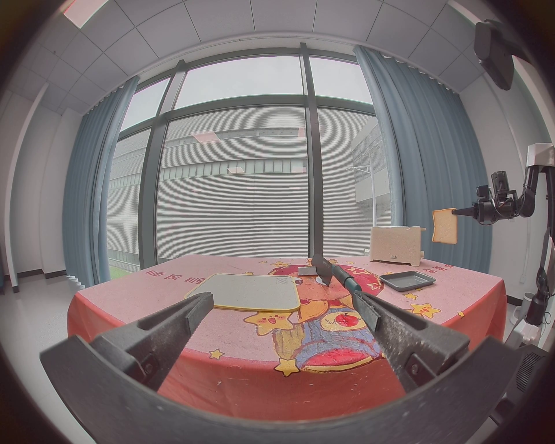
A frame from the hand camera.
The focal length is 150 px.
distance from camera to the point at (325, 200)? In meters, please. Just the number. 1.123
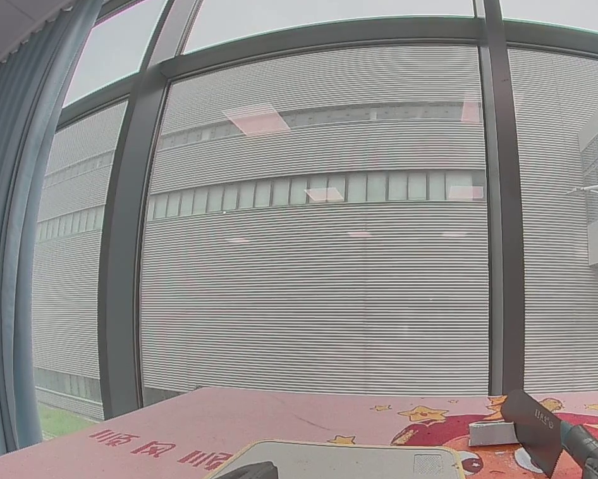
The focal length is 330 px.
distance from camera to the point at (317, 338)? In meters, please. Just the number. 1.113
